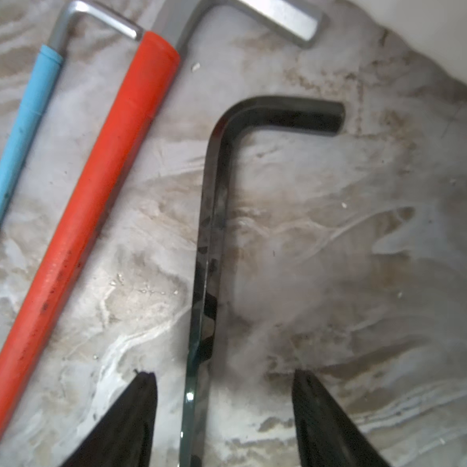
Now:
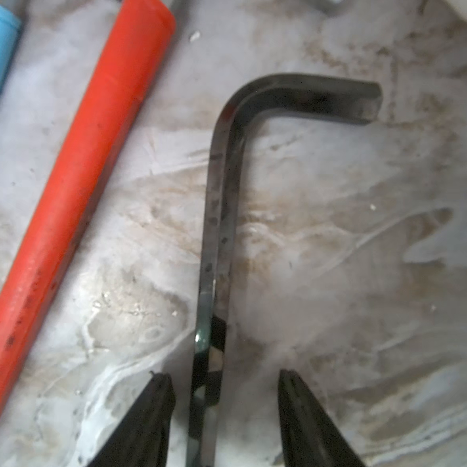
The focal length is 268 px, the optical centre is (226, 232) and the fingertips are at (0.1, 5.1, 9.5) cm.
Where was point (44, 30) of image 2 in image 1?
[79, 64]
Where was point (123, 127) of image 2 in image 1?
[137, 138]
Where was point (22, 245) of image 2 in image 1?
[56, 232]
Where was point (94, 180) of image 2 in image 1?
[114, 180]
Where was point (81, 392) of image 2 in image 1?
[97, 357]
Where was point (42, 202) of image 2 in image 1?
[73, 197]
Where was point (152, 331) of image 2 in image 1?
[157, 307]
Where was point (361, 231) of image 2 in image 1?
[334, 226]
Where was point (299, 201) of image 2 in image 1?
[281, 200]
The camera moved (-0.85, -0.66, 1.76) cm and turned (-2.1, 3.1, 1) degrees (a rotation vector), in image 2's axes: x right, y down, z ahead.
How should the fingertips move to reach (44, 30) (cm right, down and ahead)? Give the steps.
Match in image 1: (79, 64)
Lens distortion: small, but non-square pixels can throw off triangulation
Depth: about 8.1 cm
Right of the camera: about -5.5 cm
Down from the camera: about -5.8 cm
From the fingertips = (right, down, depth) - fingertips = (-5.5, -5.8, 8.1) - (0.1, 5.1, 9.5) = (-5.6, -10.9, -1.4) cm
Between the fingers? no
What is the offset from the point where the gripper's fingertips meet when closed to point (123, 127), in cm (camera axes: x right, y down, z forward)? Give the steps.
Match in image 1: (137, 138)
Lens distortion: small
Corrected for the turn = (137, 138) rotated by (2.1, -3.1, -1) degrees = (117, 127)
Disparity in x = 117 - 123 = -6 px, too small to triangulate
Depth: about 7.8 cm
Right of the camera: about -3.0 cm
Down from the camera: about -2.9 cm
From the fingertips = (right, down, depth) - fingertips = (-3.0, -2.9, 7.8) - (0.1, 5.1, 9.5) = (-3.1, -8.0, -1.7) cm
Between the fingers? no
